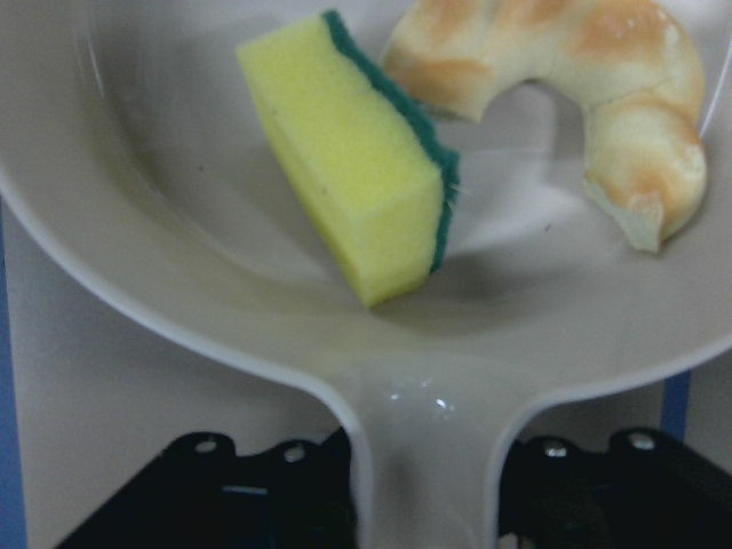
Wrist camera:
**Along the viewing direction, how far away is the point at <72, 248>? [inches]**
5.0 inches, roughly.

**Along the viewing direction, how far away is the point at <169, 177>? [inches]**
6.6 inches, roughly.

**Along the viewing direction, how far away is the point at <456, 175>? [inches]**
7.0 inches, roughly.

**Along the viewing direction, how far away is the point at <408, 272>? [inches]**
6.4 inches, roughly.

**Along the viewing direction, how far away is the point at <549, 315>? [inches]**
6.6 inches, roughly.

